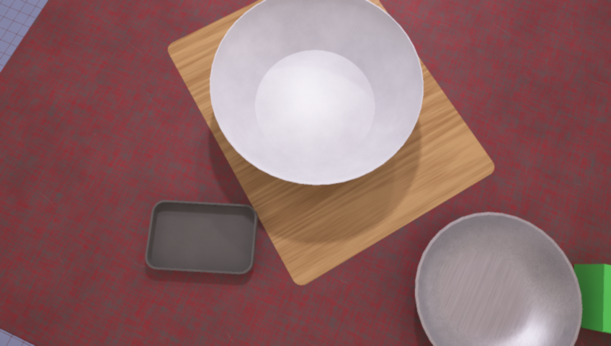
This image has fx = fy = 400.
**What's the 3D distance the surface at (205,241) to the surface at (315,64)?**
25.2 cm

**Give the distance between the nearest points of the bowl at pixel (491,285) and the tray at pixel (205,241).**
17.3 cm

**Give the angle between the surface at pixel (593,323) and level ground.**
90 degrees

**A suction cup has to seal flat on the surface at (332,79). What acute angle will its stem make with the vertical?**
0 degrees

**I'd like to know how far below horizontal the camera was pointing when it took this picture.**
77 degrees

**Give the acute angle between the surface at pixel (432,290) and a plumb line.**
56 degrees

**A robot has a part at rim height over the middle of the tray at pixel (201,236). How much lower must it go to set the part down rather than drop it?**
1.2 cm

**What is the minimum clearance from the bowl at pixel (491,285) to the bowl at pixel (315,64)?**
9.6 cm

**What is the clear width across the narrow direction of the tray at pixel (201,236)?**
7.2 cm

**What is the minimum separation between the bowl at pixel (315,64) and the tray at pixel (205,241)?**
5.3 cm

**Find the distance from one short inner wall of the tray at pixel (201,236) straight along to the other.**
11.4 cm

